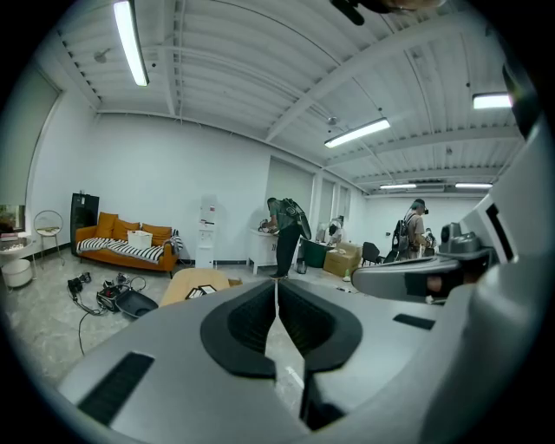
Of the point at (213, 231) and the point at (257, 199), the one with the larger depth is the point at (257, 199).
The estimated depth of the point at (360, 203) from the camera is four hundred seventy-four centimetres.
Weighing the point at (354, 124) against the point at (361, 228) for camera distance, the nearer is the point at (354, 124).
